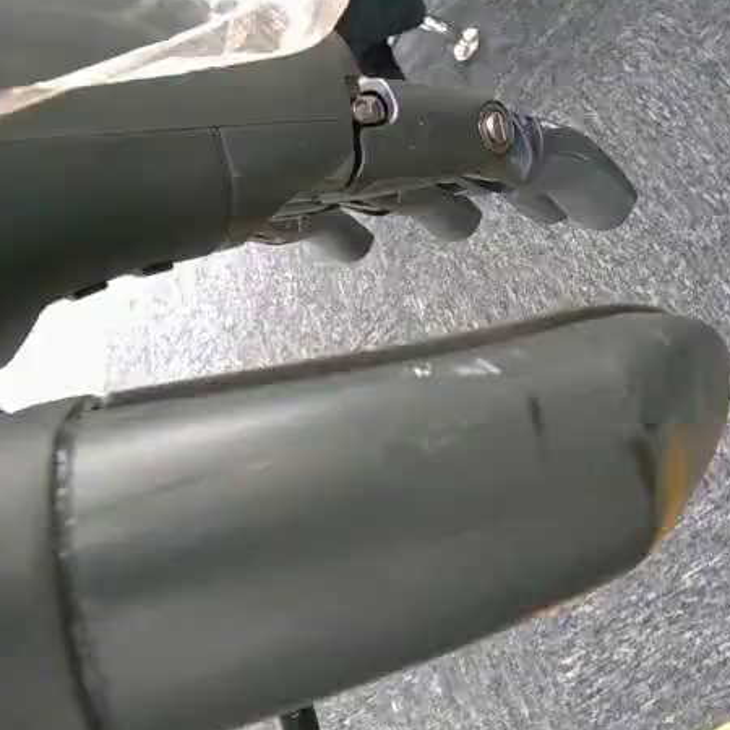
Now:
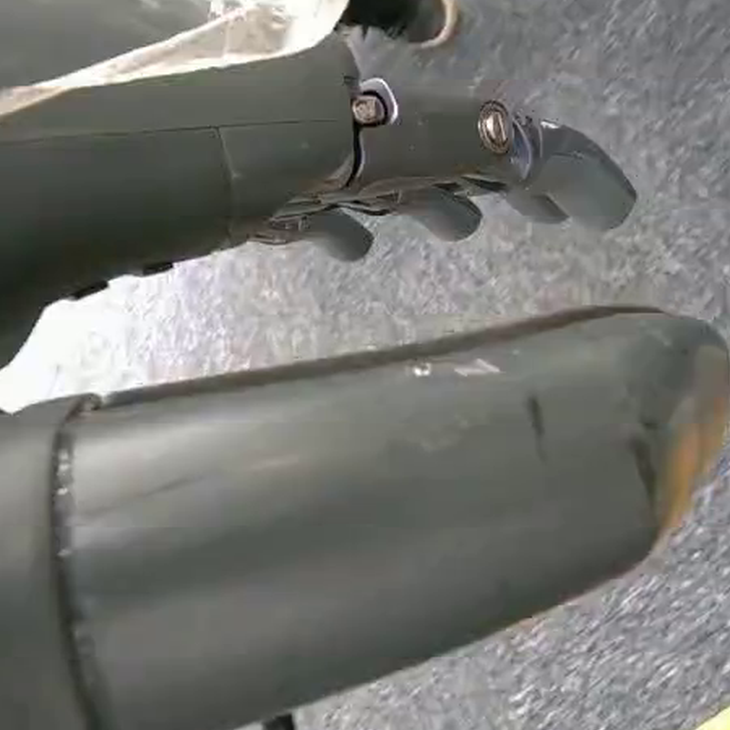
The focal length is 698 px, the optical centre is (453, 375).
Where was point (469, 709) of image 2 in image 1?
[518, 667]
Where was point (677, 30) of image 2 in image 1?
out of view
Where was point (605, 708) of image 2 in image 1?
[658, 680]
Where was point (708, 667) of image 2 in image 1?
out of view
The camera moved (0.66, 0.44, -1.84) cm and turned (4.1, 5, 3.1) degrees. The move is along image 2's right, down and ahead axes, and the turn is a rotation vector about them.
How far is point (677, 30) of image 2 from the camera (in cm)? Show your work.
In image 1: out of view, so can't triangulate
Depth ≈ 76.4 cm
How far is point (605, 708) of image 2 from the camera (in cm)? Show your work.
In image 1: (658, 680)
Lens distortion: small
With the camera's turn undone = (658, 680) rotated by (-4.1, -5, -3.1) degrees = (617, 723)
Shift in y = 723 - 708 = 15 px
Pixels from centre = 723 - 375 = 348 px
Depth = (focal length × move down - pixels from centre × move ahead) / shift = (698 × 0.44 - 348 × (-1.84)) / 15 = (307.12 - (-640.32)) / 15 = 947.44 / 15 = 63.2 cm
